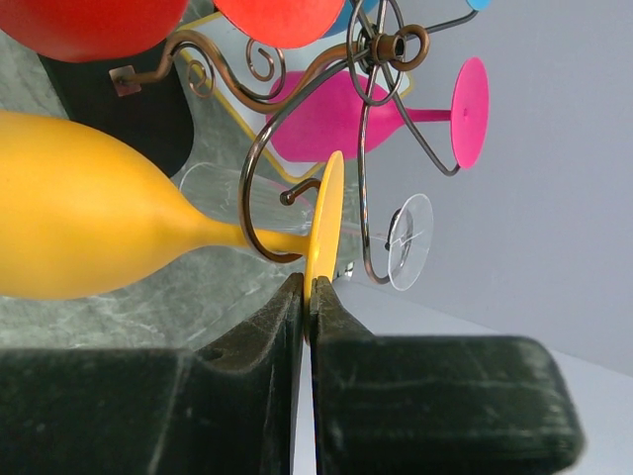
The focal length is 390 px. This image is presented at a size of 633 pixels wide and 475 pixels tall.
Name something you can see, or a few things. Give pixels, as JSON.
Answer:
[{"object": "wine glass rack", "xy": [381, 44]}, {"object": "yellow wine glass", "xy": [89, 223]}]

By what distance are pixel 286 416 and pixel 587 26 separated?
609 mm

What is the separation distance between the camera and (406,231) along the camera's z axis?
0.783 feet

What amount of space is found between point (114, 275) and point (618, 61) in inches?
23.68

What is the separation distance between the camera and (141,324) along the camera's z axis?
477 mm

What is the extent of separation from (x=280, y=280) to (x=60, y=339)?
329mm

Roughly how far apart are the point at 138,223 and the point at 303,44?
0.089 m

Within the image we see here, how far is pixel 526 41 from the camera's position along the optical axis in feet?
1.749

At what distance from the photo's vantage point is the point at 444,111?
0.280 m

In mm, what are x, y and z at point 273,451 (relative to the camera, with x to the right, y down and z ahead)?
(-9, 40, 70)

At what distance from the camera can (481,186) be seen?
0.631 meters

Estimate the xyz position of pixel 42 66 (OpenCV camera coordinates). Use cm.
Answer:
(-25.5, -15.1, 34.7)

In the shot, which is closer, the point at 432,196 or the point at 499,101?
the point at 499,101

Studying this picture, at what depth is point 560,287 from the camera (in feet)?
1.940

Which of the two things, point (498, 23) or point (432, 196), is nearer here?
point (498, 23)

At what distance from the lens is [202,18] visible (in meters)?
0.431

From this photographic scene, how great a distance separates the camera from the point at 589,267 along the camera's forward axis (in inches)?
22.05

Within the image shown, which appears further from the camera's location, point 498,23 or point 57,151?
point 498,23
